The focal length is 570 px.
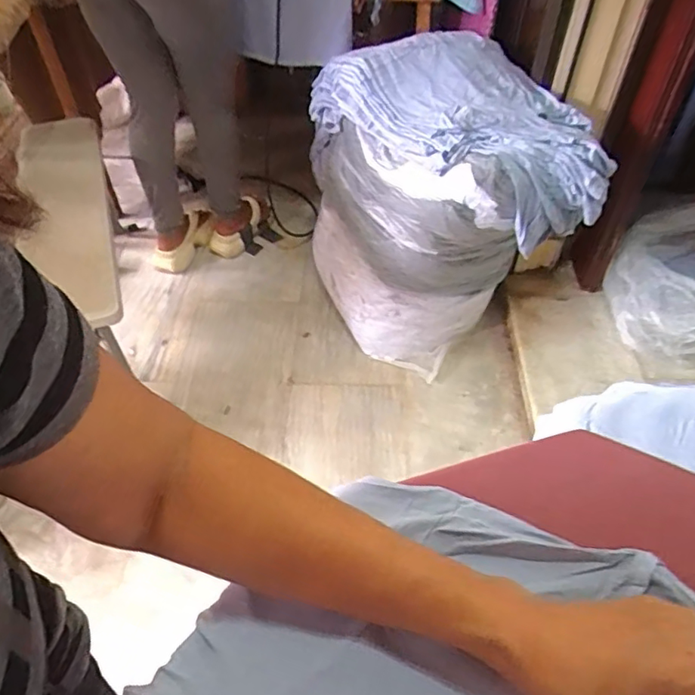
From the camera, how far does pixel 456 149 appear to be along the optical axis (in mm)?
1102

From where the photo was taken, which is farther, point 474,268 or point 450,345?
point 450,345

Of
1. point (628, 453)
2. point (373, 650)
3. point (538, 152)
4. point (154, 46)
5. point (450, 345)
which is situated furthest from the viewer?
point (450, 345)

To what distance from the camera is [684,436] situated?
0.63 meters

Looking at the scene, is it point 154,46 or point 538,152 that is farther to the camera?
point 154,46

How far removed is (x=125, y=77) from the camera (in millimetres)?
1351

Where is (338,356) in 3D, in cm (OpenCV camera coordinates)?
(-2.4, 2.4, 153.8)

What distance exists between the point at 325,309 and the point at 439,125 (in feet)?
1.99

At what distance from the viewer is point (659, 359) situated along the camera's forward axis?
145.3 cm

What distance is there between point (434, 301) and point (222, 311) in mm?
618

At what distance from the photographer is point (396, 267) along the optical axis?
1333mm

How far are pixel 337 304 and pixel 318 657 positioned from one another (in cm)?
127.2

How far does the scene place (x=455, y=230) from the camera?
119.8 centimetres

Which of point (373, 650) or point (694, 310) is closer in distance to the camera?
point (373, 650)

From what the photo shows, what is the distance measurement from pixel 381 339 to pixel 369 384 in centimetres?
12.3

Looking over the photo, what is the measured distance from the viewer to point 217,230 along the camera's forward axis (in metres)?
1.73

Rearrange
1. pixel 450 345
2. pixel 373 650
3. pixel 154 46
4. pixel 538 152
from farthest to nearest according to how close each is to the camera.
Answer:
pixel 450 345 → pixel 154 46 → pixel 538 152 → pixel 373 650

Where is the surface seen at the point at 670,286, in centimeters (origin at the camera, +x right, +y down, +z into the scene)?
(79.2, -14.9, 138.7)

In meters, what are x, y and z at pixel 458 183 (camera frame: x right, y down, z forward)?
(0.219, -0.321, 1.110)

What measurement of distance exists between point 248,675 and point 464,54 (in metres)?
1.20

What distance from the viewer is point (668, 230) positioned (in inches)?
62.96

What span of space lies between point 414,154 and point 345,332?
0.56m

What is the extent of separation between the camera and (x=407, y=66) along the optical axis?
46.96 inches
